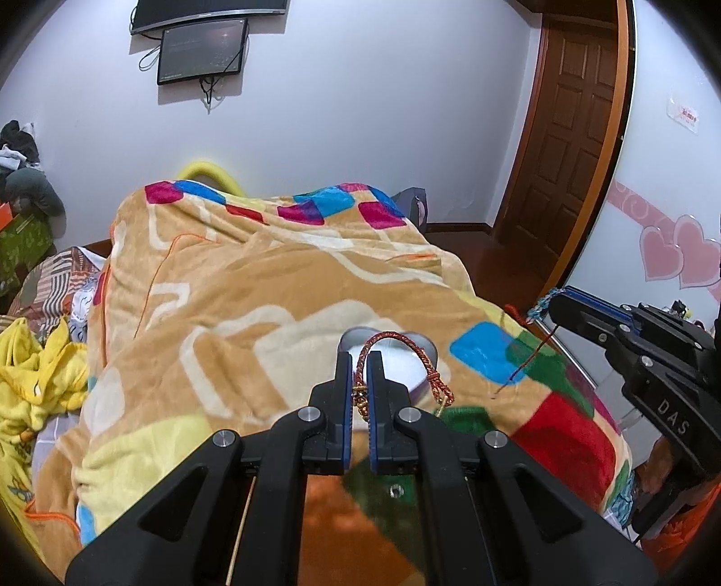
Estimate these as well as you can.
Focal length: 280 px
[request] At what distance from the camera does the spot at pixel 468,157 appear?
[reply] 167cm.
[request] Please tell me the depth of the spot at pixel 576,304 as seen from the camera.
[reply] 11cm.
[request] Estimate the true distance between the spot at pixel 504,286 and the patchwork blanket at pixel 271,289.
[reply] 162cm.
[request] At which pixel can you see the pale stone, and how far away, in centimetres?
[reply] Not in view.
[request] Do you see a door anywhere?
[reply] Yes.
